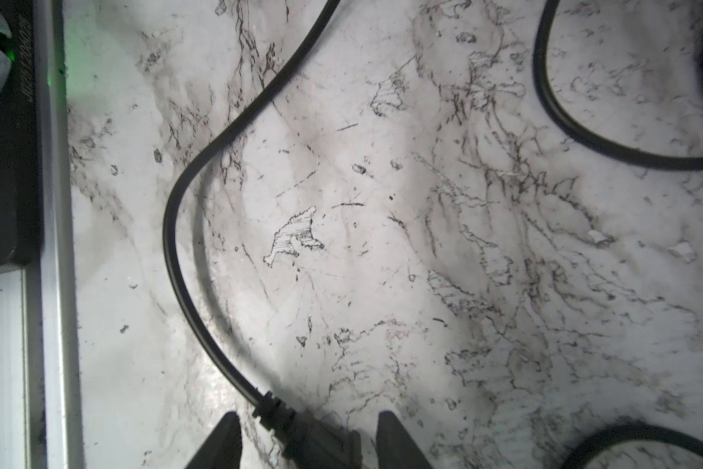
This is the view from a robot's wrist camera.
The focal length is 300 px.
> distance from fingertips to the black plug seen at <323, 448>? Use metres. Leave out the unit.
0.015
